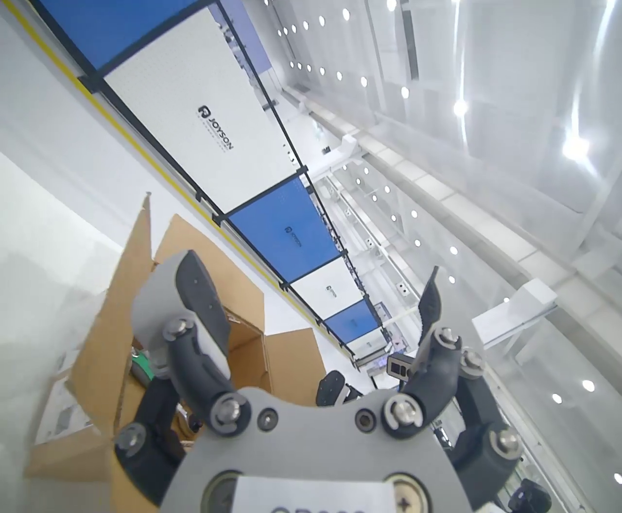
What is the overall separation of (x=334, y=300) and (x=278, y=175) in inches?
106.38

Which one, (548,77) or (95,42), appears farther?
(548,77)

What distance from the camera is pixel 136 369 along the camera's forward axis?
371 millimetres

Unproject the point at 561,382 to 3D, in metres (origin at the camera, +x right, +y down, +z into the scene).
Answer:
(5.273, 2.703, 4.469)

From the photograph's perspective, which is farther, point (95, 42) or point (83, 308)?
point (95, 42)

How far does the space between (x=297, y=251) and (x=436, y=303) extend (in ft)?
11.123

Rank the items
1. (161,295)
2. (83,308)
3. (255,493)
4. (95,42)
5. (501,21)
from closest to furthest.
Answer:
(255,493) < (161,295) < (83,308) < (95,42) < (501,21)

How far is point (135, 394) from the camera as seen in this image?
14.13 inches

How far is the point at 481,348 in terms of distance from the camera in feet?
0.270

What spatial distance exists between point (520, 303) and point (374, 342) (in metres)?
3.215

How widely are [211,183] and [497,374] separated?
7380 millimetres

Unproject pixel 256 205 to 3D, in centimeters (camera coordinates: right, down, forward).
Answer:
(-71.8, -63.4, 281.3)

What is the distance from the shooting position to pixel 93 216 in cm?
127.2

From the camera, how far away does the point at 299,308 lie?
13.839ft

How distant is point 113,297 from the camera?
172 mm

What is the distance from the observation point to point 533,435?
4.527m

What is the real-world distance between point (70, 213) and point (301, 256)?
314.3 centimetres

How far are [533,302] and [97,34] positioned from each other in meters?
6.754

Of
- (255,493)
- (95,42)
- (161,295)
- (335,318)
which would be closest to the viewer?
(255,493)

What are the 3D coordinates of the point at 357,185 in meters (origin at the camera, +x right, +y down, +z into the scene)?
(1.233, -2.135, 6.921)

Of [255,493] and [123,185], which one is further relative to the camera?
[123,185]

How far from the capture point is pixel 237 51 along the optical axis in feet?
6.137

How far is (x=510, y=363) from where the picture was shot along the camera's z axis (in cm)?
559.2
